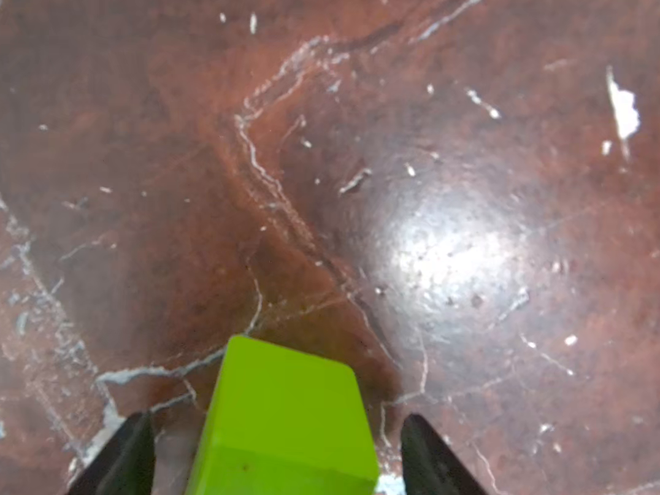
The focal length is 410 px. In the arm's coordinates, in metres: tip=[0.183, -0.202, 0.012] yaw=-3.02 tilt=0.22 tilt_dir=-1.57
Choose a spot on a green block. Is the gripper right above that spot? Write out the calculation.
Green block: at (286, 465)
Going straight down, the gripper lands at: (278, 444)
Error right in the image ~ 0.000 m
Error up in the image ~ 0.017 m, after correcting for the viewing angle (in raw pixels, the point is below the landing spot)
Image right, in the arm's axes = (cos(yaw), sin(yaw)) = (cos(-3.02), sin(-3.02)) = (-0.993, -0.121)
Image up, in the arm's axes = (-sin(yaw), cos(yaw)) = (0.121, -0.993)
Move = error right * image right + error up * image up = 0.000 * (-0.993, -0.121) + 0.017 * (0.121, -0.993) = (0.002, -0.017) m
Goal = tip + move = (0.183, -0.202) + (0.002, -0.017) = (0.185, -0.219) m
Length of the move = sqrt(0.002**2 + (-0.017)**2) = 0.017 m
Lined up (within 0.02 m)? 0.017 < 0.02, so yes
